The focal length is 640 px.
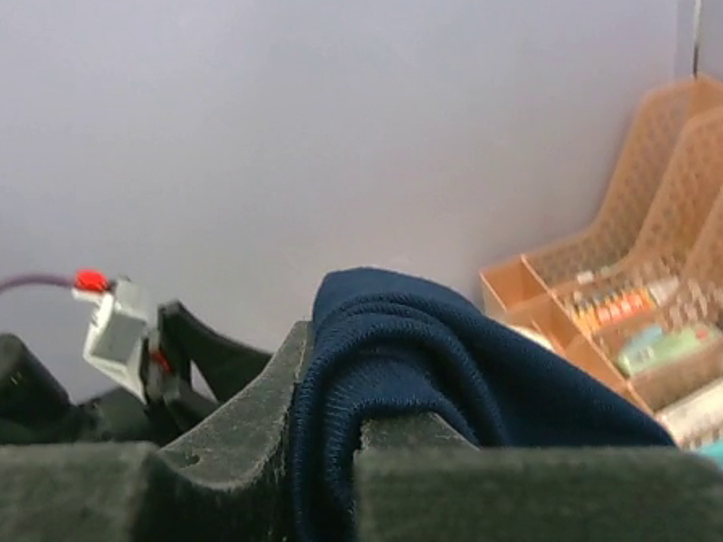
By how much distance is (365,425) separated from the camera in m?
0.087

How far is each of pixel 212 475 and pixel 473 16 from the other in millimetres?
703

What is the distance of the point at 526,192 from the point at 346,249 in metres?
0.256

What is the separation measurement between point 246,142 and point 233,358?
283mm

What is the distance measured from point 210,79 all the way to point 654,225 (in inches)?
22.21

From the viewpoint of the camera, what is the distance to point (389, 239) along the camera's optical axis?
0.834 meters

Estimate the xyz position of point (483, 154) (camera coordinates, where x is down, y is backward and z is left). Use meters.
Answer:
(-0.148, -0.798, -0.154)

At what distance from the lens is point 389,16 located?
0.661m

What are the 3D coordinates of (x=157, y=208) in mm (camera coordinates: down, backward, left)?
(-70, -716, 231)

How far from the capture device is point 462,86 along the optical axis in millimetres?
734

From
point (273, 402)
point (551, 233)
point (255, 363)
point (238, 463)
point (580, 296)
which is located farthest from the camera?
point (551, 233)

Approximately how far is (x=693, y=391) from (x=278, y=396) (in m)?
0.757

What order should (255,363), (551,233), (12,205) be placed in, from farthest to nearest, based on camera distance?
(551,233) > (12,205) > (255,363)

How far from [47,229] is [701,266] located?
74.5cm

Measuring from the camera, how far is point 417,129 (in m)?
0.750

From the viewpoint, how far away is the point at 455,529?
0.105 ft

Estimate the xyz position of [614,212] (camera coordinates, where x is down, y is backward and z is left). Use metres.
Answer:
(-0.082, -0.872, -0.349)

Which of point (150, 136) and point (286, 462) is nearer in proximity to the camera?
point (286, 462)

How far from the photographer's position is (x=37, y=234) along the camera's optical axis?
694mm

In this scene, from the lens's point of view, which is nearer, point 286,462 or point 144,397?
point 286,462

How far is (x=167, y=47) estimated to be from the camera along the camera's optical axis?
617 millimetres

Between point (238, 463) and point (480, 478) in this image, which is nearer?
point (480, 478)

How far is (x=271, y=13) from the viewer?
0.626 m
